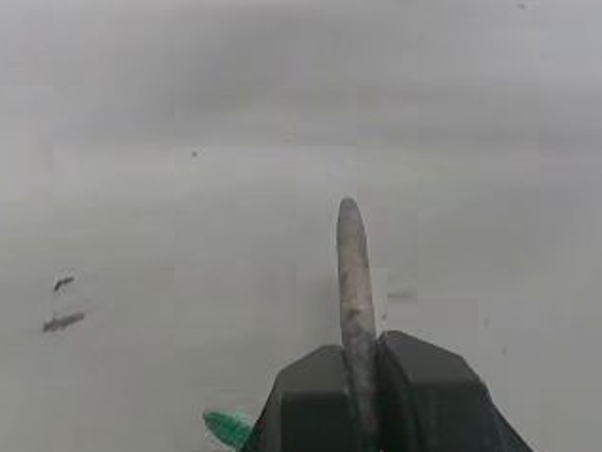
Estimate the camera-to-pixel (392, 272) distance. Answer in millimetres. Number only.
143
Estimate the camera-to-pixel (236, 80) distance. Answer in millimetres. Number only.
195
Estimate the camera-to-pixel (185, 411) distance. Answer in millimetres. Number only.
119
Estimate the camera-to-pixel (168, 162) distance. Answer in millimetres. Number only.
169
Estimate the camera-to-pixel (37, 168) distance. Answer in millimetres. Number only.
168
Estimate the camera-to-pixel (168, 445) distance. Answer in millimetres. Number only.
115
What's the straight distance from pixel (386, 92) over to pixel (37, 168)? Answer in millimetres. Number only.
87
